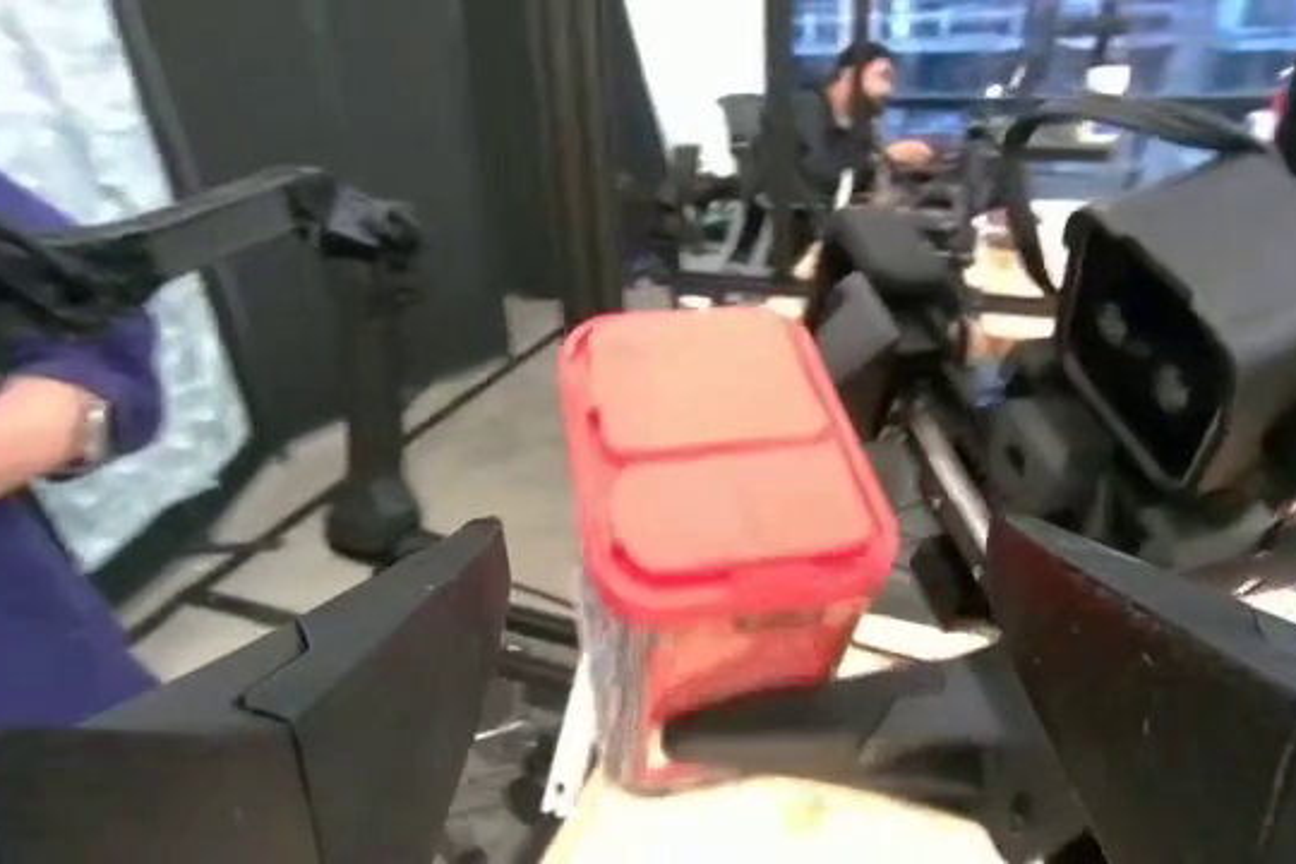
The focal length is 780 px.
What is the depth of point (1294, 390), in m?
0.119
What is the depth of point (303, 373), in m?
2.762
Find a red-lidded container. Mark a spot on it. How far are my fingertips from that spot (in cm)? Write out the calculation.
Where the fingertips would meet: at (769, 563), depth ≈ 10.9 cm
Red-lidded container: at (733, 512), depth ≈ 11.0 cm
Ahead = object depth − fingertip depth = 11.0 − 10.9 = 0.1 cm
Right of the fingertips ≈ -0.5 cm
Down from the fingertips ≈ -0.7 cm
Straight-line distance = √(ahead² + right² + down²) = √(0.1² + (-0.5)² + (-0.7)²) = 0.9 cm
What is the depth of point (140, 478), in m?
2.146
